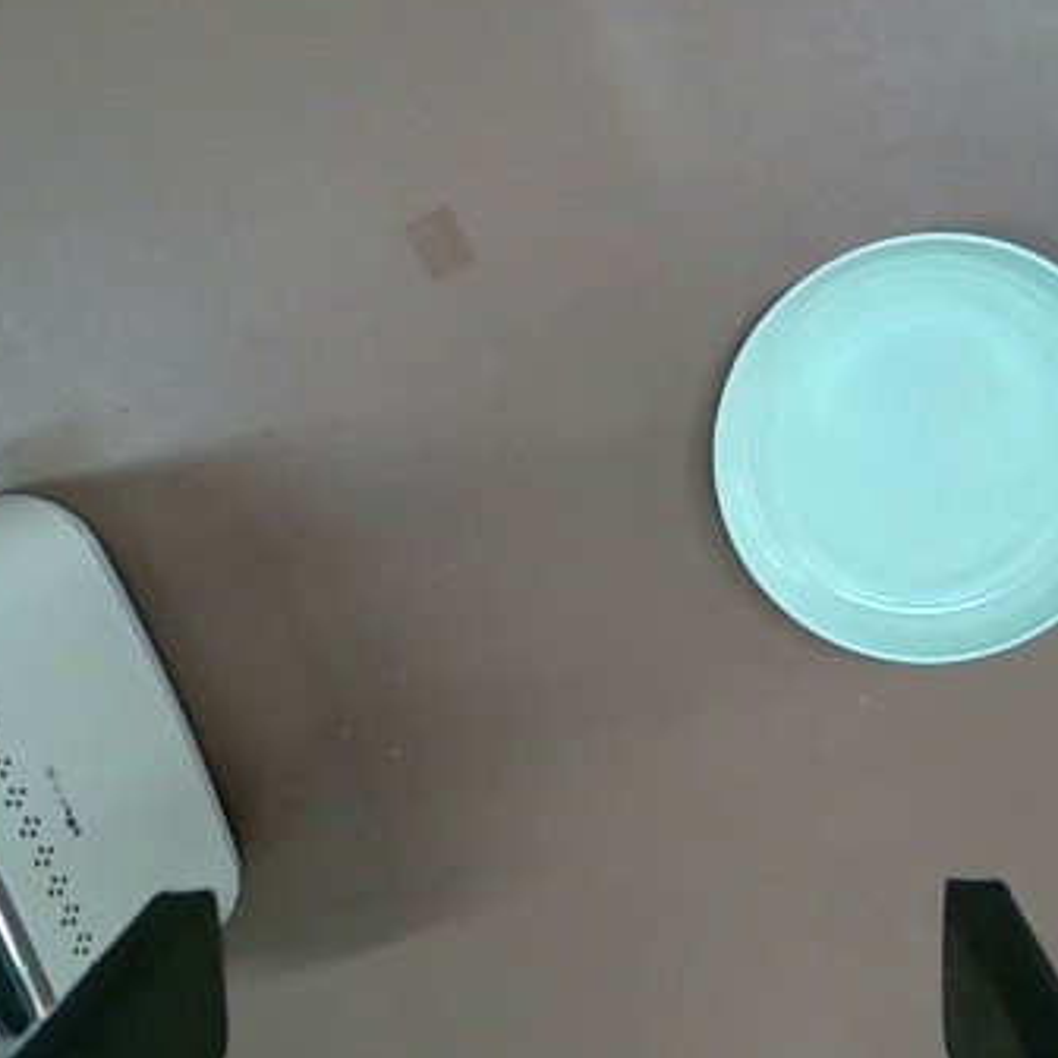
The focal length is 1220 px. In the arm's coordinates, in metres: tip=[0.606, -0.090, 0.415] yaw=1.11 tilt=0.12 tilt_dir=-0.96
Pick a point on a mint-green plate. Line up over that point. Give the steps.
Mint-green plate: at (936, 448)
Spot straight below the gripper: (698, 406)
Error right in the picture ≈ 0.110 m
Error up in the picture ≈ -0.020 m
Picture right, in the arm's axes = (cos(yaw), sin(yaw)) = (cos(1.11), sin(1.11)) = (0.445, 0.896)
Picture up, in the arm's axes = (-sin(yaw), cos(yaw)) = (-0.896, 0.445)
Move = error right × picture right + error up × picture up = 0.110 × (0.445, 0.896) + (-0.020) × (-0.896, 0.445) = (0.067, 0.090) m
New position = tip + move = (0.606, -0.090) + (0.067, 0.090) = (0.673, 0.000) m
Distance to move = √(0.067² + 0.090²) = 0.112 m
Lined up before moving (within 0.02 m)? 0.112 ≥ 0.02, so no
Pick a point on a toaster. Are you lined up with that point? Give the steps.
Toaster: at (29, 691)
Spot straight below the gripper: (698, 406)
Error right in the picture ≈ -0.274 m
Error up in the picture ≈ -0.097 m
Picture right, in the arm's axes = (cos(yaw), sin(yaw)) = (cos(1.11), sin(1.11)) = (0.445, 0.896)
Picture up, in the arm's axes = (-sin(yaw), cos(yaw)) = (-0.896, 0.445)
Move = error right × picture right + error up × picture up = -0.274 × (0.445, 0.896) + (-0.097) × (-0.896, 0.445) = (-0.035, -0.289) m
New position = tip + move = (0.606, -0.090) + (-0.035, -0.289) = (0.571, -0.379) m
Distance to move = √((-0.035)² + (-0.289)²) = 0.291 m
Lined up (within 0.02 m)? 0.291 ≥ 0.02, so no
